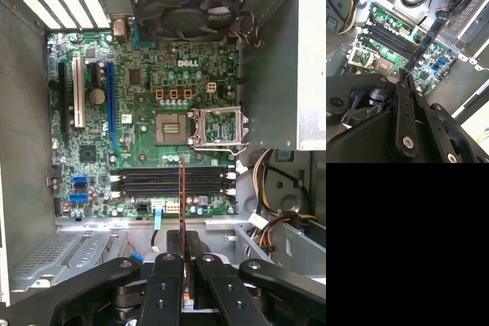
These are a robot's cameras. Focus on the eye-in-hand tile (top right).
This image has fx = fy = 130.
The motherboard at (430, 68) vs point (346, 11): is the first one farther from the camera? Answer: yes
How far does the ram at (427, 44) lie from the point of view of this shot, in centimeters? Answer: About 14.3 cm.
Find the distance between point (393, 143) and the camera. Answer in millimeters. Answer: That's 62 mm.
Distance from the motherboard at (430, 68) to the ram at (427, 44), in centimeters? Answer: Looks like 23.3 cm.
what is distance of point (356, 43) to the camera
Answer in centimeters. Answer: About 31.6 cm.
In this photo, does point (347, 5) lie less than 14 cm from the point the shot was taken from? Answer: no
